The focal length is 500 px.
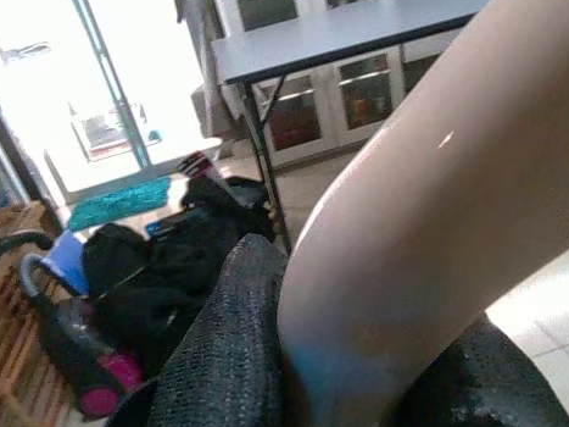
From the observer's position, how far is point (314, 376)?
6.2 cm

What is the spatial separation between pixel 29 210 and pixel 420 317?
1549mm

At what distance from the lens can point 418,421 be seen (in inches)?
2.44

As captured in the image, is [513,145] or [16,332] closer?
[513,145]

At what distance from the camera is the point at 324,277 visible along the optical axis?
5.7 centimetres

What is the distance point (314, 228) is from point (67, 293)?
1.343 meters

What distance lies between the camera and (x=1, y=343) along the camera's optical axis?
126.6 centimetres

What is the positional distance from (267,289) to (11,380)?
1244 millimetres

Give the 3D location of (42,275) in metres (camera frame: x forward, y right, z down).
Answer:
(1.239, -0.613, 0.156)

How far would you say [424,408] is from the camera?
0.061 m

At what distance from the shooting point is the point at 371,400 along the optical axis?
6.4cm

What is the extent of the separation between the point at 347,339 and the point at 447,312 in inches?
0.47

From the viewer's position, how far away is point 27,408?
1.202m

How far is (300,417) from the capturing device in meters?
0.067

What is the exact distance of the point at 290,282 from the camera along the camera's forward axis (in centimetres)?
6.3

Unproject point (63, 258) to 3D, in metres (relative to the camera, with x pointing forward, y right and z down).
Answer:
(1.349, -0.606, 0.123)

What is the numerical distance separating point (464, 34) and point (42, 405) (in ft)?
4.674

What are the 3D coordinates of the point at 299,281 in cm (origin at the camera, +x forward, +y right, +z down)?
(6.1, 0.2, 0.8)

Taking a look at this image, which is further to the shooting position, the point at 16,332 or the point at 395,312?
the point at 16,332

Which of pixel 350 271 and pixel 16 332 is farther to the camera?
pixel 16 332

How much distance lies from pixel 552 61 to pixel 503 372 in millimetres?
35
